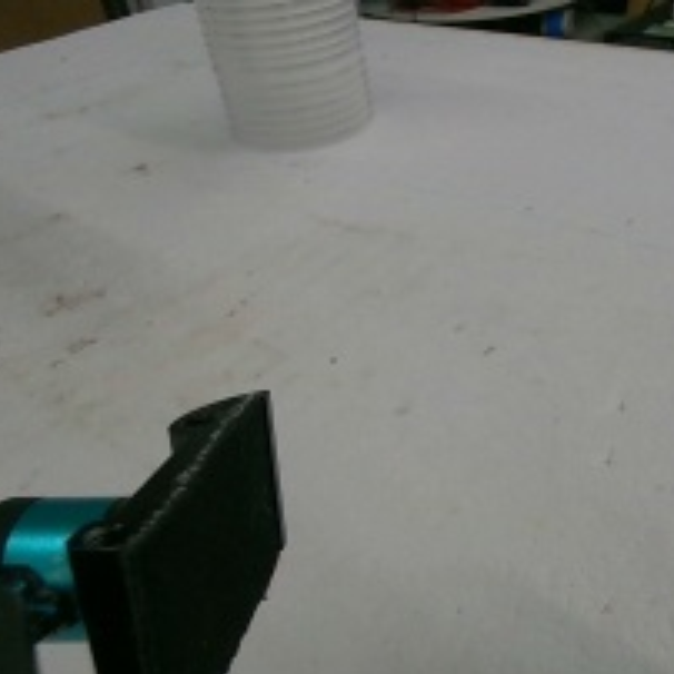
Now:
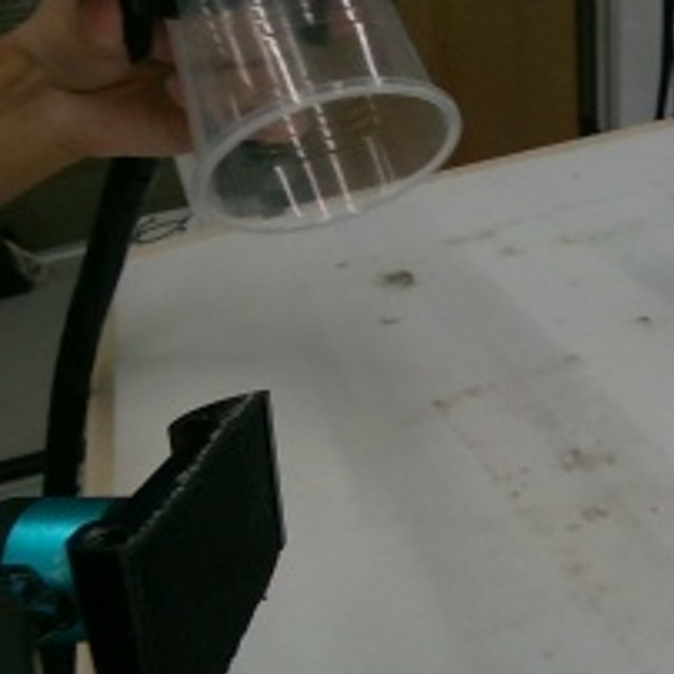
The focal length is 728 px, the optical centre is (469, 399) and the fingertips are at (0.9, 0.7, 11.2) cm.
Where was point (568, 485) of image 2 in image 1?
[51, 328]
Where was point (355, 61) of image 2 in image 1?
out of view
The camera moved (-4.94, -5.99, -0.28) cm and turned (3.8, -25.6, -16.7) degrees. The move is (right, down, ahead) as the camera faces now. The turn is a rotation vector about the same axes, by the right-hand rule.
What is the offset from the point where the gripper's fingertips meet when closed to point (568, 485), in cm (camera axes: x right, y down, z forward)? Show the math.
Same point in image 1: (51, 328)
Lens distortion: small
Corrected for the turn = (51, 328) rotated by (-3.8, 25.6, 16.7) degrees = (437, 325)
Shift in y = 325 - 485 = -160 px
Pixels from centre = 325 - 399 = -74 px
Depth = (focal length × move down - pixels from centre × move ahead) / shift = (728 × (-5.99) - (-74) × (-0.28)) / (-160) = (-4360.72 - 20.72) / (-160) = -4381.44 / (-160) = 27.4 cm
Right of the camera = (x - centre x) × depth / focal length = (568 - 469) × 27.4 / 728 = 3.7 cm
Down from the camera = (y - centre y) × depth / focal length = (485 - 399) × 27.4 / 728 = 3.2 cm
From the fingertips = (right, down, depth) - fingertips = (3.7, 3.2, 27.4) - (0.9, 0.7, 11.2) = (2.8, 2.5, 16.2) cm
Between the fingers? no
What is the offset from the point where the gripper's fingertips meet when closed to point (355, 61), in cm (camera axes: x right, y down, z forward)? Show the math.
Same point in image 1: out of view, so can't triangulate
Estimated depth ≈ 16.6 cm
Right of the camera = (x - centre x) × depth / focal length = (355 - 469) × 16.6 / 728 = -2.6 cm
Down from the camera = (y - centre y) × depth / focal length = (61 - 399) × 16.6 / 728 = -7.7 cm
From the fingertips = (right, down, depth) - fingertips = (-2.6, -7.7, 16.6) - (0.9, 0.7, 11.2) = (-3.5, -8.4, 5.4) cm
Between the fingers? no
